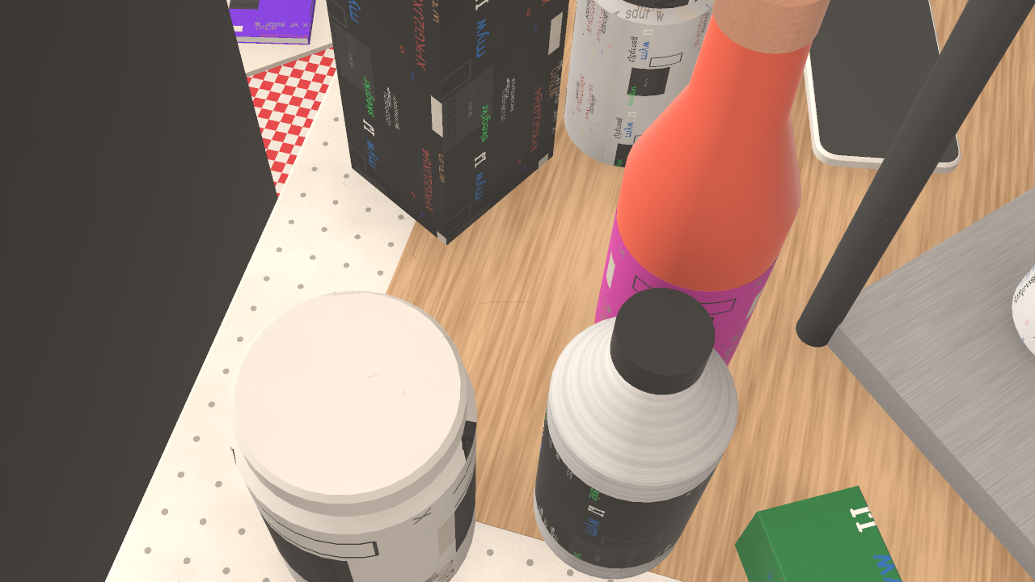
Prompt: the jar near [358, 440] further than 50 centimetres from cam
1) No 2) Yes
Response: 1

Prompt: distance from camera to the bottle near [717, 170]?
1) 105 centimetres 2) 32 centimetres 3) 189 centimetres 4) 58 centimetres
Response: 2

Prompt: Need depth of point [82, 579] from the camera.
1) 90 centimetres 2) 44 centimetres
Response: 1

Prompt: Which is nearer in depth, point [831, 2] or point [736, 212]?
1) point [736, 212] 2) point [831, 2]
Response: 1

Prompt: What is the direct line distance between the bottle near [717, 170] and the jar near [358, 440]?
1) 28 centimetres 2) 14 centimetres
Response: 2

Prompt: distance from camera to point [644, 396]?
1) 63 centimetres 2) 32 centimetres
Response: 2

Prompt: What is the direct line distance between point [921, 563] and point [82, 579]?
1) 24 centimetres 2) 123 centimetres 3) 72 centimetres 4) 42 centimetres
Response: 3

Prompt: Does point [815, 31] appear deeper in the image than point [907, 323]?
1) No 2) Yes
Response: 1

